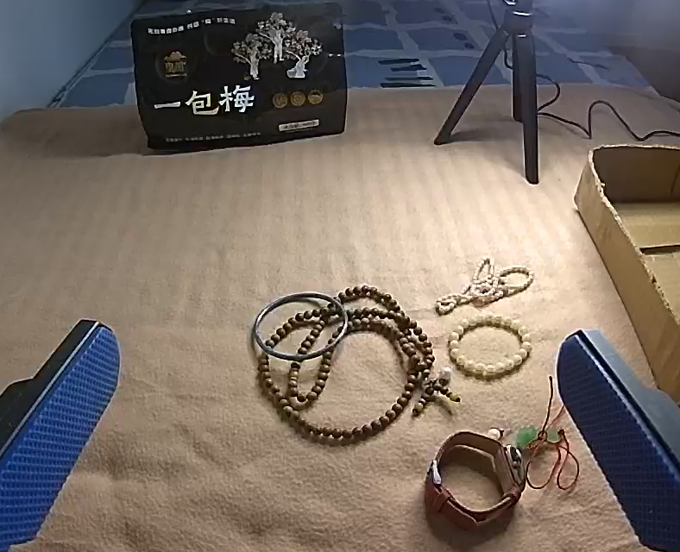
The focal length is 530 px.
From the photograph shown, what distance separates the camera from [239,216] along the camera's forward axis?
499mm

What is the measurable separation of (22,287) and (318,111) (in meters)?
0.37

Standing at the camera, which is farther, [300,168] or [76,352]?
[300,168]

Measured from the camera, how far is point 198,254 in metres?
0.46

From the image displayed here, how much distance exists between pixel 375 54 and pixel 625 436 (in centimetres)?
84.6

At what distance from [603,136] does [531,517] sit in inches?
19.90

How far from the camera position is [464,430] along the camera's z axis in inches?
12.51

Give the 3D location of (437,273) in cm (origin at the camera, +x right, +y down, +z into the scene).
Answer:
(8.2, -0.1, 44.4)

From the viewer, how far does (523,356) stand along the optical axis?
373 millimetres

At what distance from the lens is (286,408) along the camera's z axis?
348 mm

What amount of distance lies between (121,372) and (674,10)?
2236 mm

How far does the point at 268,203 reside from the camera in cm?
51.7

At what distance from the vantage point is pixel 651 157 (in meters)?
0.47

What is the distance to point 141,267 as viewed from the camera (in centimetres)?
44.7

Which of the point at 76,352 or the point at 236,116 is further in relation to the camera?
the point at 236,116

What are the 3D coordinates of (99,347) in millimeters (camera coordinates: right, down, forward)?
(-49, 16, 101)

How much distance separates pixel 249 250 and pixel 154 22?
275 mm

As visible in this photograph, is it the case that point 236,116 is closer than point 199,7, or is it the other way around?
point 236,116

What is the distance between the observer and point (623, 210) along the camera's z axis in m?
0.48

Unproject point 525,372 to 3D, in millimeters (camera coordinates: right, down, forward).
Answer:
(133, 73, 368)

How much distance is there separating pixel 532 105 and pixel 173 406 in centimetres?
45.4

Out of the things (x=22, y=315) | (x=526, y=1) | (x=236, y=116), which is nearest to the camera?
(x=22, y=315)

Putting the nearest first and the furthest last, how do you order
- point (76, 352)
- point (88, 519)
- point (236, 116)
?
point (76, 352), point (88, 519), point (236, 116)
